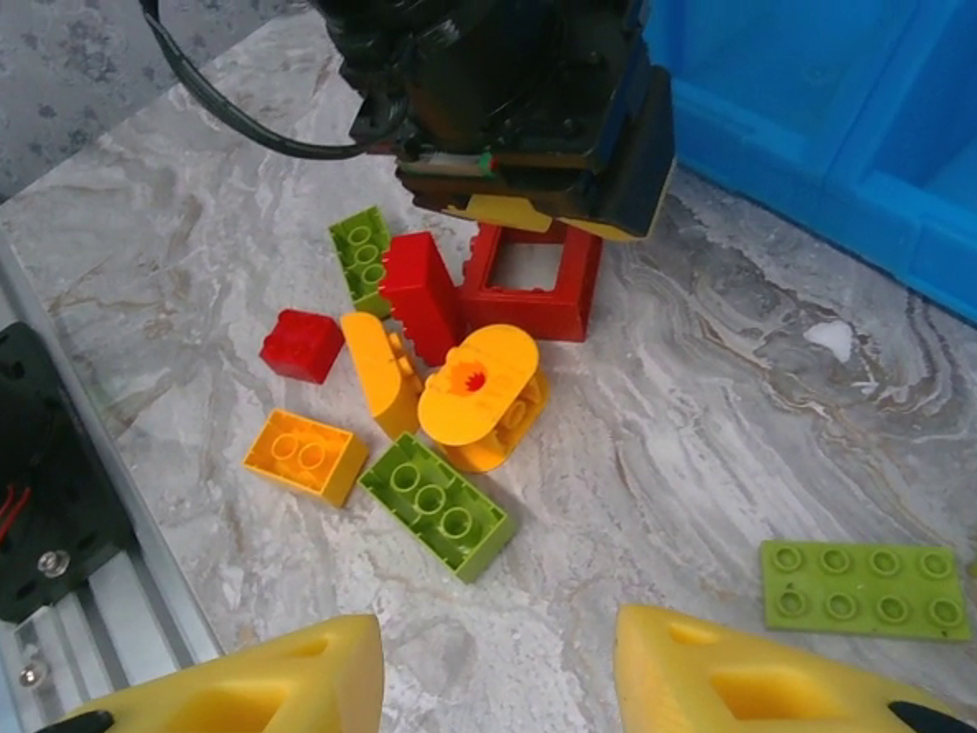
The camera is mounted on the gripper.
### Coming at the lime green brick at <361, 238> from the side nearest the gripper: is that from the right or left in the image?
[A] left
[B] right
[B]

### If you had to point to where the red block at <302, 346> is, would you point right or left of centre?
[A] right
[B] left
[B]

